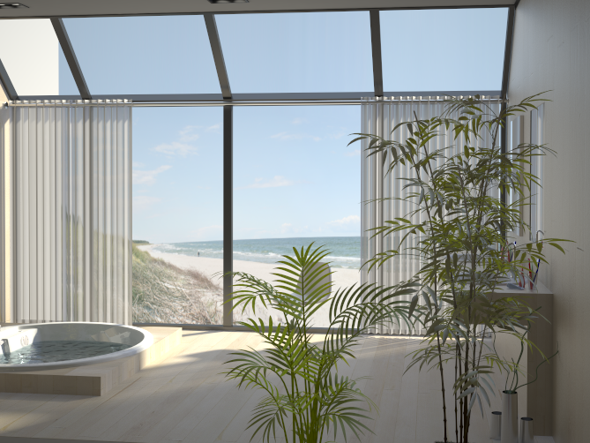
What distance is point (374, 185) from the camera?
22.3ft

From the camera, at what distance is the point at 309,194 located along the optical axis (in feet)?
56.9

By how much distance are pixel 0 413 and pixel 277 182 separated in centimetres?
1281

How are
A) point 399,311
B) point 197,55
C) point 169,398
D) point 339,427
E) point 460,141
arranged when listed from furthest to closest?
point 197,55 > point 460,141 > point 169,398 > point 339,427 > point 399,311

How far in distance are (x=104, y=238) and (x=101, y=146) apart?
85cm

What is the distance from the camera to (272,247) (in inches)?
686

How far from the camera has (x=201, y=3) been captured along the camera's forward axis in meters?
6.10

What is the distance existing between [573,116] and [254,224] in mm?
13998

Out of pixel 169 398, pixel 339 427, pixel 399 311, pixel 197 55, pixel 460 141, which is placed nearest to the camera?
pixel 399 311

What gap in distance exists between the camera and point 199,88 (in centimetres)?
1704

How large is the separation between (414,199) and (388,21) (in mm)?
10998

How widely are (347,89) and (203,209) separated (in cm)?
413

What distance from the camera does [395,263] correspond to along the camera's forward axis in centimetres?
682

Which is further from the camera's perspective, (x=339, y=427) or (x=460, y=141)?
(x=460, y=141)

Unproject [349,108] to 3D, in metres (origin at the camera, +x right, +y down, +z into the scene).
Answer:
(1.21, -2.49, 17.14)

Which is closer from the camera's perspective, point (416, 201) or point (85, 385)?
point (85, 385)

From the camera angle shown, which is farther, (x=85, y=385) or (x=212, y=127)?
(x=212, y=127)

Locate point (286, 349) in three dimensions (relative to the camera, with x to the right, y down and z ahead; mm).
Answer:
(-37, 555, 3437)

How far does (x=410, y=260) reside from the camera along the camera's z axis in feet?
22.2

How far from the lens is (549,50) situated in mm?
4277

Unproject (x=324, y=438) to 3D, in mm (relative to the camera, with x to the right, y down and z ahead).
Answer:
(158, 1162, 4243)

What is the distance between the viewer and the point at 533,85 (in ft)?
16.3

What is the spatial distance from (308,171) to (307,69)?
2267mm
